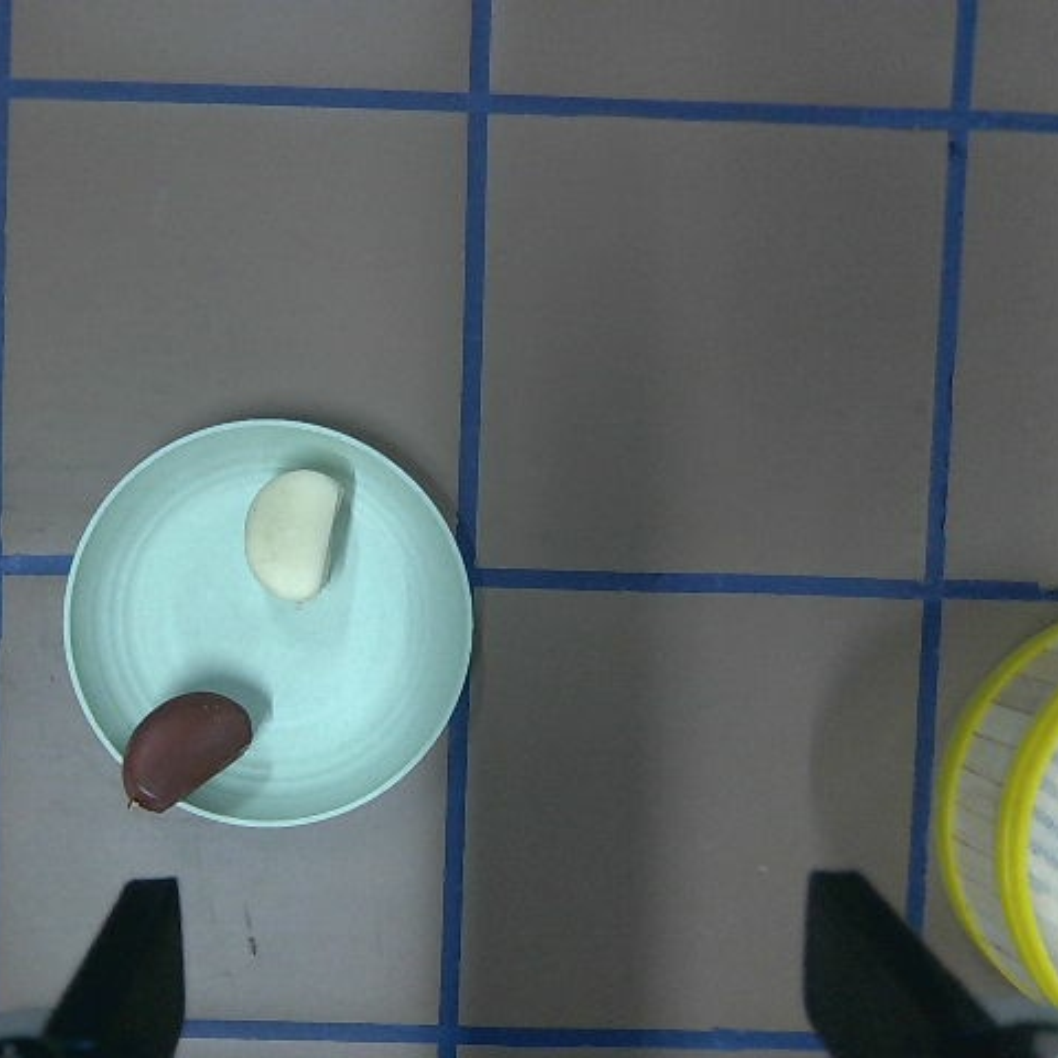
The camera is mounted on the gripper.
1. What is the maximum extent of the cream bun? Use cm. Reply in plain English.
6.2 centimetres.
2. Does the cream bun surpass 9.9 centimetres in width? Yes or no?
No
